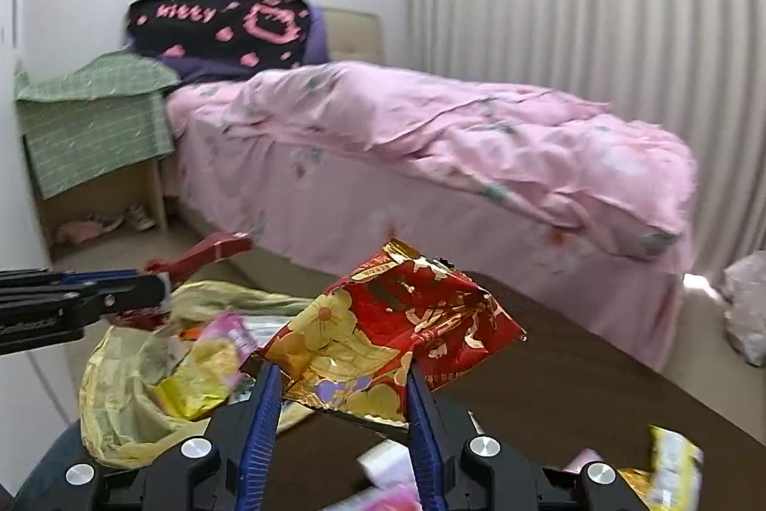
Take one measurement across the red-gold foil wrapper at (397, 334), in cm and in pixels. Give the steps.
True span ≈ 6.8 cm
Opposite edges: (304, 404), (471, 279)
Span in the image = √((471 − 304)² + (404 − 279)²) = 209 px
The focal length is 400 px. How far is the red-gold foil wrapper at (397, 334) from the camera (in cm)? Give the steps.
Distance from the camera = focal length × true span ÷ span in the image = 400 × 6.8 ÷ 209 = 13.0 cm
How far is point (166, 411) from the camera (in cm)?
31.2
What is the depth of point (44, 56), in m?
1.240
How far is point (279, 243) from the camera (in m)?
1.074
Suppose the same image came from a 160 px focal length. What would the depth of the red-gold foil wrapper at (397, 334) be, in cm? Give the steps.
Distance from the camera = focal length × true span ÷ span in the image = 160 × 6.8 ÷ 209 = 5.2 cm
